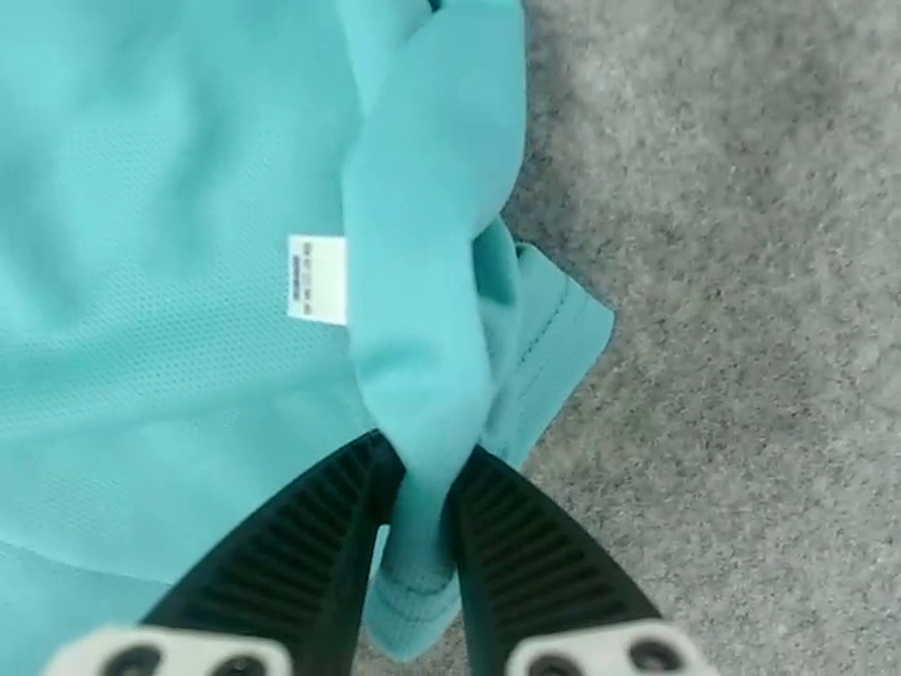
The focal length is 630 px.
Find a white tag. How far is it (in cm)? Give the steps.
Position in the image: (317, 276)
Edge pixels: (317, 235), (317, 321)
Size in the image = 321 - 235 = 86 px
True size ≈ 1.8 cm
Depth = focal length × true size / size in the image = 630 × 1.8 / 86 = 13.2 cm
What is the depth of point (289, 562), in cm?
9.2
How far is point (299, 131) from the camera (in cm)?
12.9
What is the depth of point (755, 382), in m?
0.183
